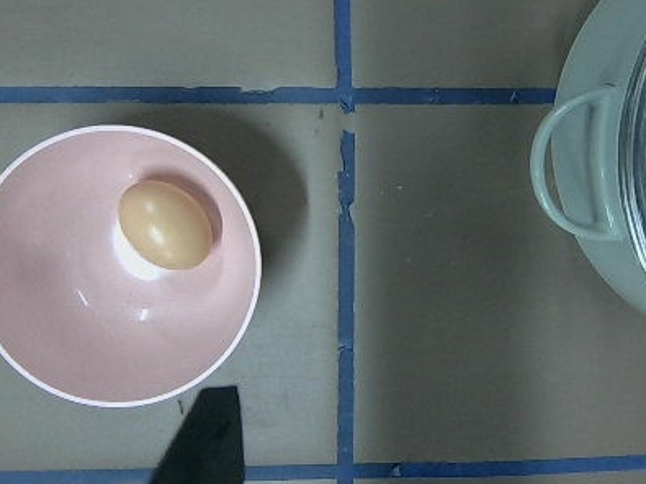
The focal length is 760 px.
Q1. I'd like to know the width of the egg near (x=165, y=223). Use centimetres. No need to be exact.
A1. Approximately 4 cm.

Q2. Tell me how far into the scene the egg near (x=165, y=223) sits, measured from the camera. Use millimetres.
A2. Approximately 424 mm.

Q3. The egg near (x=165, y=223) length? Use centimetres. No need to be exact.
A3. Approximately 6 cm.

